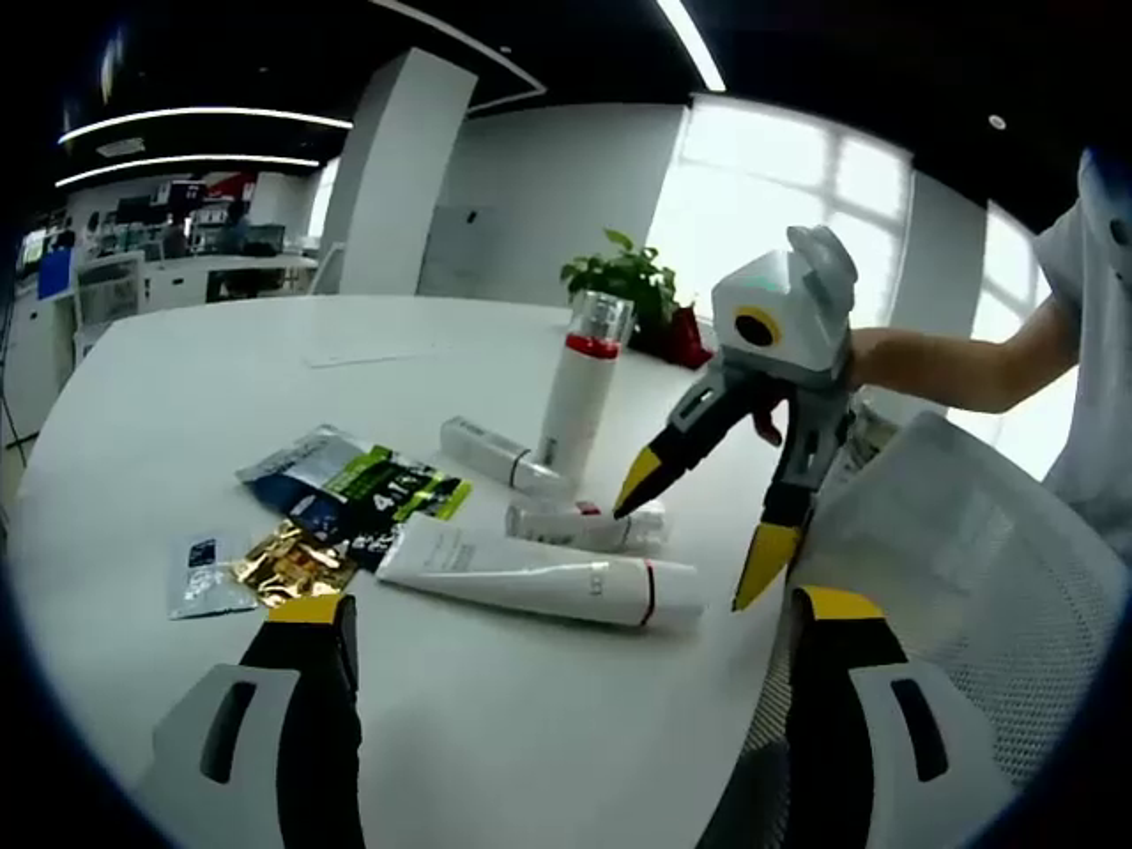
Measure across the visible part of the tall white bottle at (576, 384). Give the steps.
Physical size ~ 4.4 cm
Endpoints: (555, 378), (608, 394)
Size in the image = sqrt((608 - 555)**2 + (394 - 378)**2) = 55 px
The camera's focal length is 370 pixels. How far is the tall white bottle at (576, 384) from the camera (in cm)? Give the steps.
Distance = focal length * physical size / size in the image = 370 * 4.4 / 55 = 29.6 cm
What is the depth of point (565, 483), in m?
0.30
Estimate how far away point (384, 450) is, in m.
0.29
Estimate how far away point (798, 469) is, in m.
0.17
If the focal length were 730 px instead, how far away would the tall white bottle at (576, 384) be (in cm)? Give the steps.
Distance = focal length * physical size / size in the image = 730 * 4.4 / 55 = 58.4 cm
